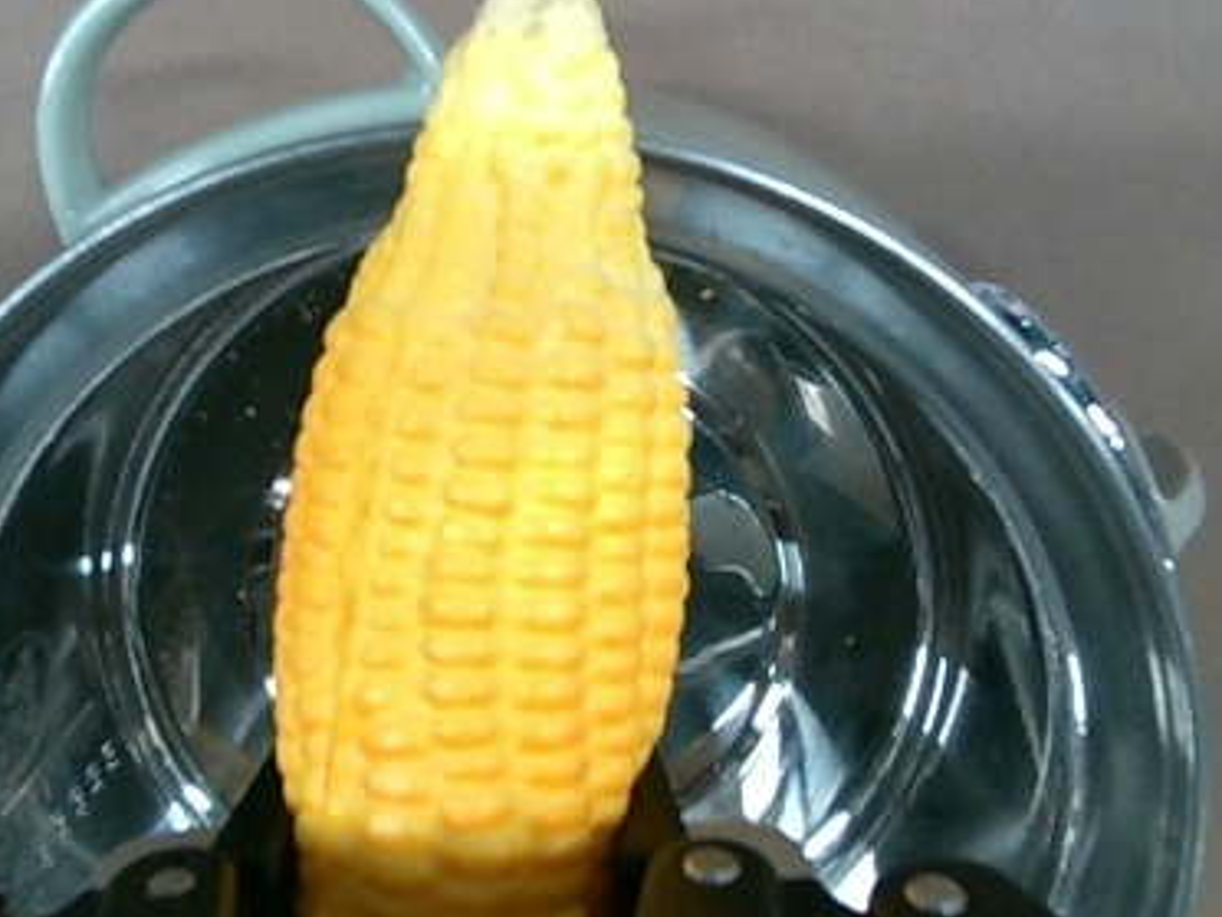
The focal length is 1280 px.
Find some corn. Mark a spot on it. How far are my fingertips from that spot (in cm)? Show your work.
Where the fingertips would meet: pixel (473, 757), depth ≈ 16.4 cm
Corn: pixel (487, 517), depth ≈ 12.0 cm
Ahead = object depth − fingertip depth = 12.0 − 16.4 = -4.4 cm
Right of the fingertips ≈ 0.4 cm
Down from the fingertips ≈ -3.9 cm
Straight-line distance = √(ahead² + right² + down²) = √((-4.4)² + 0.4² + (-3.9)²) = 5.9 cm
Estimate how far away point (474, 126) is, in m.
0.130
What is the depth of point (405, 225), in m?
0.130
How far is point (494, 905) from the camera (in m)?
0.119
